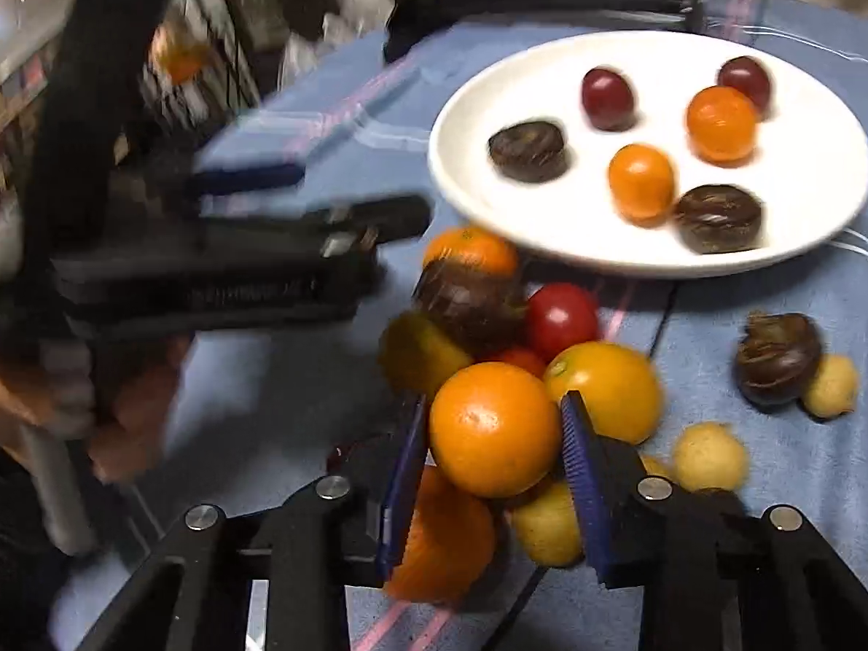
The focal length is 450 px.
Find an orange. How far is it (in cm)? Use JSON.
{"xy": [495, 426], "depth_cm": 11.0}
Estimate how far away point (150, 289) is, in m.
0.084
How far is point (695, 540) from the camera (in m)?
0.062
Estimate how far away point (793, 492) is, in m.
0.120
